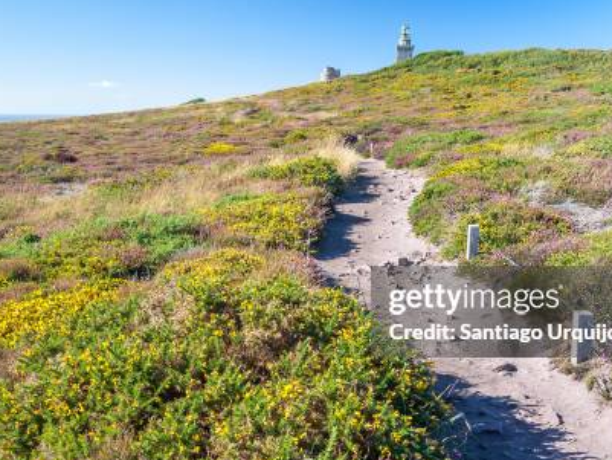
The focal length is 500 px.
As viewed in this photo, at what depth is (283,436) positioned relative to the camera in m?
4.51

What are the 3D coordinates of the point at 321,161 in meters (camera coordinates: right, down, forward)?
(0.62, -2.87, 20.90)

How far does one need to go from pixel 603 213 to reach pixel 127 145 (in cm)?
3519

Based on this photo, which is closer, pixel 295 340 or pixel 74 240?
pixel 295 340

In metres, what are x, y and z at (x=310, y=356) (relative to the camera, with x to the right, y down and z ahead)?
(0.05, 1.39, 5.64)

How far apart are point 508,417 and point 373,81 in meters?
65.4

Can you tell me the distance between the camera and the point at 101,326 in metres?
7.14

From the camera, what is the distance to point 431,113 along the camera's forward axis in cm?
3995

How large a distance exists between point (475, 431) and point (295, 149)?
2294 centimetres

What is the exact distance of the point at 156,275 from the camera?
9756mm

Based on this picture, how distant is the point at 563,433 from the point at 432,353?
87.1 inches

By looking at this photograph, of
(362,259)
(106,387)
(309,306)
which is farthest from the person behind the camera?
(362,259)

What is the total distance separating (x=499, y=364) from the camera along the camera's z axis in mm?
7753

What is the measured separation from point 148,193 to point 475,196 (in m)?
11.8

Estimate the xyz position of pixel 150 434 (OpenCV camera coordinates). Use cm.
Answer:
(-144, 189, 470)

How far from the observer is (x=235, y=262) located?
9.89m

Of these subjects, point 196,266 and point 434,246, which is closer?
point 196,266

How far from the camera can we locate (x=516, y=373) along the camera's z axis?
7.52 metres

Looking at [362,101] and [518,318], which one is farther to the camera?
[362,101]

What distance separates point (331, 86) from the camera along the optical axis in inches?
2746

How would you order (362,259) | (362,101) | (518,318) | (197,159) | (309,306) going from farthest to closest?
(362,101), (197,159), (362,259), (518,318), (309,306)

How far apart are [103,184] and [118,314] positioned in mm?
17640

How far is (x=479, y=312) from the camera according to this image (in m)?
9.29
